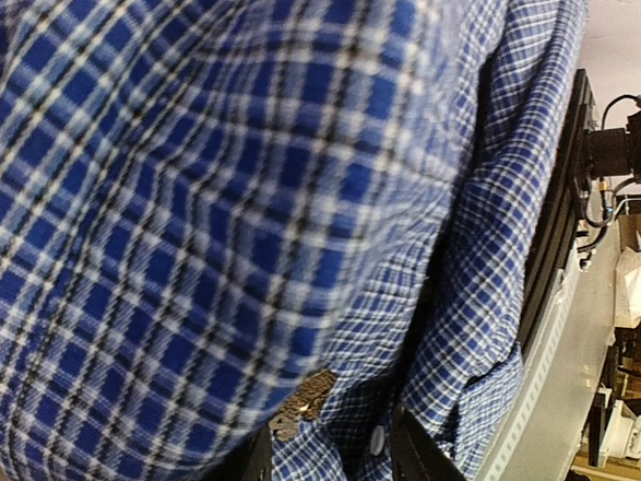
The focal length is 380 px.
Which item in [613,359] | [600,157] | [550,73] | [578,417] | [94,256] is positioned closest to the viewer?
[94,256]

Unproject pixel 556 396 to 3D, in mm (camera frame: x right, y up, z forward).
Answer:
(280, -185, 358)

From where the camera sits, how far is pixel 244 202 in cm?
6.0

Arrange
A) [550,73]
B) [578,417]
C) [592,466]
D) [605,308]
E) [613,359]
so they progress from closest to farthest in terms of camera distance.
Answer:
[550,73], [578,417], [605,308], [613,359], [592,466]

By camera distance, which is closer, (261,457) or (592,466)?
(261,457)

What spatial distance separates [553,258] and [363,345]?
293 mm

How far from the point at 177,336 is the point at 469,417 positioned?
161 millimetres

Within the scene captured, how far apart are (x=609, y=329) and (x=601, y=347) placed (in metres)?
0.098

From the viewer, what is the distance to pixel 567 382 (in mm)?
390

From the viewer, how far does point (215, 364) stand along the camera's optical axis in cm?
6.2

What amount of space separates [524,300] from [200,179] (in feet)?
0.965

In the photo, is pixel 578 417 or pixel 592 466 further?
pixel 592 466

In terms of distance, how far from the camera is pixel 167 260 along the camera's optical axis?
6.3cm

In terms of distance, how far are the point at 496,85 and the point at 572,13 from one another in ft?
0.254

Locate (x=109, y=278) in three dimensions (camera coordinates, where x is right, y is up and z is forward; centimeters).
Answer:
(-3.8, -0.7, 6.1)

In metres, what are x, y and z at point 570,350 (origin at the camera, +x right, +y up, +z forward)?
(0.312, -0.138, 0.383)

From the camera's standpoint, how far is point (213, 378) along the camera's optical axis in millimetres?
62

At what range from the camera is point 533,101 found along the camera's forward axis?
0.124 metres

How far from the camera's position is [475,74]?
0.392 ft

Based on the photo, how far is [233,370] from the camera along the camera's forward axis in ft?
0.205

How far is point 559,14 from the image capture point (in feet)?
0.444

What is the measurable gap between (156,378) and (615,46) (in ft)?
2.346

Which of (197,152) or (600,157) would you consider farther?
(600,157)
